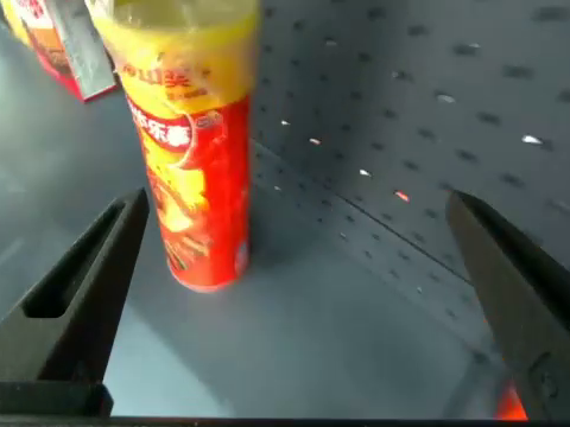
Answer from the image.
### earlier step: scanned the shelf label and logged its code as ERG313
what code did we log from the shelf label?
the code logged from the shelf label was ERG313.

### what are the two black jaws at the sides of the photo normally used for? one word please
gripping

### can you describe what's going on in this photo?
a red and yellow snack canister stands on a smooth grey shelf, with a grey panel full of small holes behind it. part of another colourful package shows at the top left, and something orange-red peeks in at the bottom right. two black gripper fingers frame the view from the sides.

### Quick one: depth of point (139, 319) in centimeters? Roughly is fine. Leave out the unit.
30

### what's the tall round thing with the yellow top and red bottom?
a snack canister

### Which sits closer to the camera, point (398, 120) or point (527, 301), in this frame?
point (527, 301)

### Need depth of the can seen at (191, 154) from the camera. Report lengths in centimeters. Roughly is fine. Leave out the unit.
19

